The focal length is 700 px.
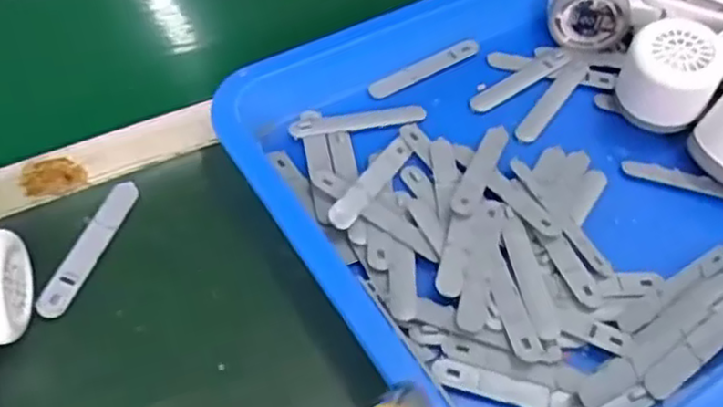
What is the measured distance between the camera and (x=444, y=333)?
372 millimetres

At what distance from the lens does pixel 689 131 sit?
45.8 centimetres

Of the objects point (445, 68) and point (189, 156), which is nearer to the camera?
point (189, 156)

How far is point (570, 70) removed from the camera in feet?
1.677

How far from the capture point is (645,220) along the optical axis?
1.427 feet

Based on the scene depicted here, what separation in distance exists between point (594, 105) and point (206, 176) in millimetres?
277

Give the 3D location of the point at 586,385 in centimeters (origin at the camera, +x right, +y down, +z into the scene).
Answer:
(11.5, 9.3, 35.9)

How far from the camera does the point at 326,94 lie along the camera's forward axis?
48.5cm

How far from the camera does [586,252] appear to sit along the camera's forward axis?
40.9cm

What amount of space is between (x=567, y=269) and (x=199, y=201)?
0.224 m

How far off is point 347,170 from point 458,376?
5.87 inches

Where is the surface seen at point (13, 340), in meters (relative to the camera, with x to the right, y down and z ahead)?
(-0.175, 0.069, 0.351)

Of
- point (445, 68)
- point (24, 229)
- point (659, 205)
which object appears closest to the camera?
point (24, 229)

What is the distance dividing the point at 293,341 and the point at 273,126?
152 millimetres

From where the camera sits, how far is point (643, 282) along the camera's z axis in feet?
1.314

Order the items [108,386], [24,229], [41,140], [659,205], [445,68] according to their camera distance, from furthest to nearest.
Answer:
1. [41,140]
2. [445,68]
3. [659,205]
4. [24,229]
5. [108,386]

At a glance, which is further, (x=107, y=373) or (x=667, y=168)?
(x=667, y=168)

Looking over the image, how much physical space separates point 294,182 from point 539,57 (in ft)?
0.721

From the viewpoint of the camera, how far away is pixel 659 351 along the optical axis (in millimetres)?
365

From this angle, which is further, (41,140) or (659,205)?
(41,140)

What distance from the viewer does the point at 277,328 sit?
37.9 centimetres

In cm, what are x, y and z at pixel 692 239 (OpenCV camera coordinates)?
(20.1, 2.2, 42.5)

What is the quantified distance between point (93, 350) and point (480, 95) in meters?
0.304
